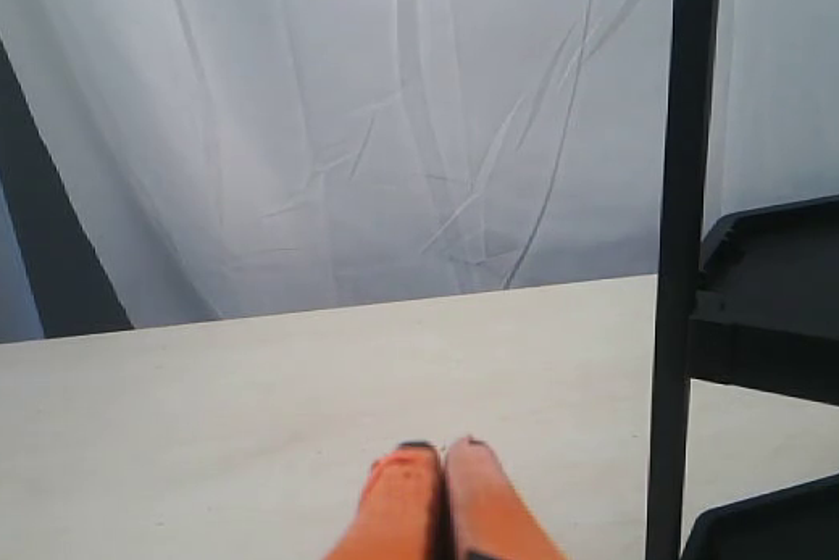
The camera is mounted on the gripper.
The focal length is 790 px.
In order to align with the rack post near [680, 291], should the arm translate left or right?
My answer: right.
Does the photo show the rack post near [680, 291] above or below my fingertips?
The rack post near [680, 291] appears above the fingertips in the photo.
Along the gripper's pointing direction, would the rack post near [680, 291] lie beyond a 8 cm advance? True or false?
true
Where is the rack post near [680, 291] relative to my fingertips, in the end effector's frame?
You'd move 8.2 cm right, 2.5 cm down and 15.1 cm forward.
